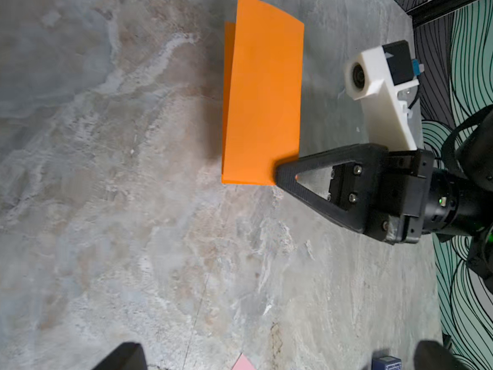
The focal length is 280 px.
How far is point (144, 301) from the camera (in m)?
0.185
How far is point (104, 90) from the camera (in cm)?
17.7
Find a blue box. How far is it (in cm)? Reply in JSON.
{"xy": [386, 366], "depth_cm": 38.8}
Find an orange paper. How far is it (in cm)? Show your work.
Location: (265, 58)
Endpoints: (258, 184), (265, 3)
Size in pixels = √((265 − 258)² + (184 − 3)²) = 181 px
True size ≈ 13.1 cm
Distance = focal length × true size / size in pixels = 280 × 13.1 / 181 = 20.3 cm
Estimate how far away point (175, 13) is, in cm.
21.7
